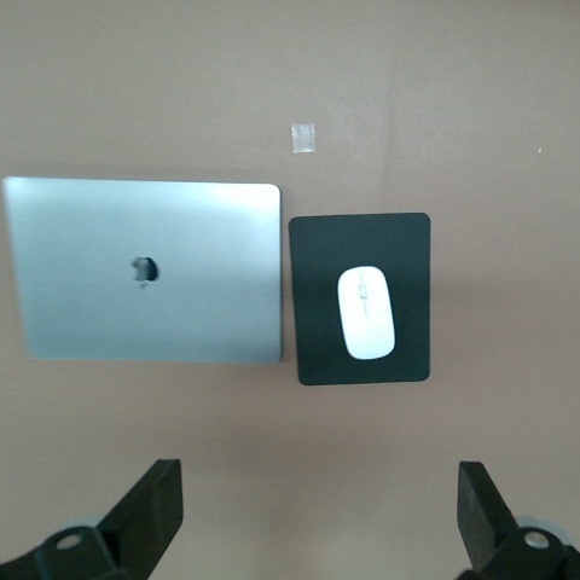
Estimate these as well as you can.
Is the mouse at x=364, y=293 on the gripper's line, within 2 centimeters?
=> No
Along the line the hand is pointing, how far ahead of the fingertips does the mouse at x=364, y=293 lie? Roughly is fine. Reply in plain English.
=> To be level with the mouse at x=364, y=293, the gripper must still advance 15 inches.
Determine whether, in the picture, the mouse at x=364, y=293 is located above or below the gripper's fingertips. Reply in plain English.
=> The mouse at x=364, y=293 appears above the gripper's fingertips in the picture.
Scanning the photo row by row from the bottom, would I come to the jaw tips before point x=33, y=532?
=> No.
